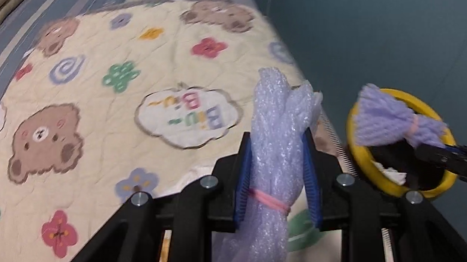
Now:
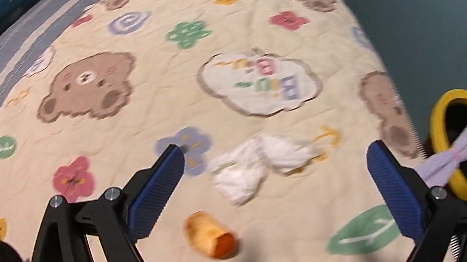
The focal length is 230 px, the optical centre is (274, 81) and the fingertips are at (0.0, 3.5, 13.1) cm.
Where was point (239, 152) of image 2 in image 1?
[181, 185]
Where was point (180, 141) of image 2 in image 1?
[133, 182]
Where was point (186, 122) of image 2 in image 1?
[135, 164]
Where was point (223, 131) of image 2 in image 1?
[165, 167]
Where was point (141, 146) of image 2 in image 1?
[104, 192]
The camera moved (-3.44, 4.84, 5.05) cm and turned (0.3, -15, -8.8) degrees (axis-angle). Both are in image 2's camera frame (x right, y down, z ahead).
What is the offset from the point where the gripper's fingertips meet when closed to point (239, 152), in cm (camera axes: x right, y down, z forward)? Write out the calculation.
Match in image 1: (181, 185)
Lens distortion: too large to triangulate
Depth by eye ≈ 25.8 cm
Right of the camera ≈ -4.2 cm
Down from the camera ≈ 8.4 cm
Offset = (right, down, depth) - fingertips = (-4.2, 8.4, 25.8) - (0.0, 3.5, 13.1) = (-4.2, 4.9, 12.7) cm
Between the fingers? no
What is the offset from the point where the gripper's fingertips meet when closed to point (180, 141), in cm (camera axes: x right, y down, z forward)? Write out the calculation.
Match in image 1: (133, 182)
Lens distortion: too large to triangulate
Depth by eye ≈ 28.1 cm
Right of the camera ≈ -12.6 cm
Down from the camera ≈ 8.0 cm
Offset = (right, down, depth) - fingertips = (-12.6, 8.0, 28.1) - (0.0, 3.5, 13.1) = (-12.6, 4.5, 15.0) cm
Between the fingers? no
